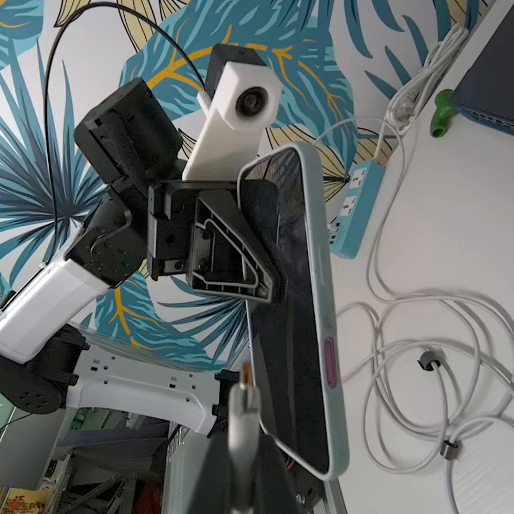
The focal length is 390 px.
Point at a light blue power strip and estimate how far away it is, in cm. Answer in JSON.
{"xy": [350, 225], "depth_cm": 64.7}
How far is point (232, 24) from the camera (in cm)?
62.6
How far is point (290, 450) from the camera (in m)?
0.208
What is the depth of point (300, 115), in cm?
69.8
